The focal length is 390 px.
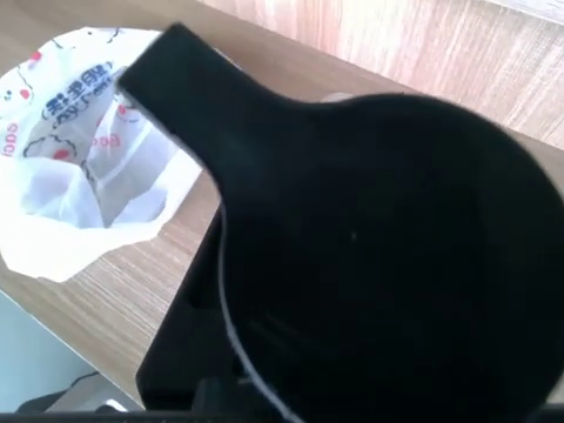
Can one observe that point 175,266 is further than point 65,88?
No

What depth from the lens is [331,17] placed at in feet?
1.589

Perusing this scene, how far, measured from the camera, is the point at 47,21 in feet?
1.947

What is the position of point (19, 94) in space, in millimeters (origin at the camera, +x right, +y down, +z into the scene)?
(-294, -131, 426)

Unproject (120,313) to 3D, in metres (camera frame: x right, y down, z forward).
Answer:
(-0.164, 0.103, 0.390)

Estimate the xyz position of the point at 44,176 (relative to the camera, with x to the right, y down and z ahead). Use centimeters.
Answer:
(-27.0, -4.0, 43.4)

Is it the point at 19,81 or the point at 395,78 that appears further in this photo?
the point at 395,78

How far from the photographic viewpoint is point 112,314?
1.277 feet

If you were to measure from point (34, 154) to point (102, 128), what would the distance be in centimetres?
8.9

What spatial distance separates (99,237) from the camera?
354 mm

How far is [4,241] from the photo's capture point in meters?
0.385

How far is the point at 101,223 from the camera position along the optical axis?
0.427 meters

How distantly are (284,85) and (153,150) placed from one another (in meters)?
0.198

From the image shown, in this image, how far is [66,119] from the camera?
0.492 meters

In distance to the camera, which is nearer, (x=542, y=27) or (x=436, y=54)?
(x=542, y=27)

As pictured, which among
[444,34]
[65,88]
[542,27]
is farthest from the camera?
[65,88]

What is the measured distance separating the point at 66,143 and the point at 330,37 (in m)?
0.364

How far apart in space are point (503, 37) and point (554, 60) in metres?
0.054

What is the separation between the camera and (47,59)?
459mm

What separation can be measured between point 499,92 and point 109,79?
0.486m

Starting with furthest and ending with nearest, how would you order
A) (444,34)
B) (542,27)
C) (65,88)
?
(65,88) → (444,34) → (542,27)

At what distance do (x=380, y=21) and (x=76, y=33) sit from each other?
36.6 cm

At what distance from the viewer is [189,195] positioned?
450 millimetres
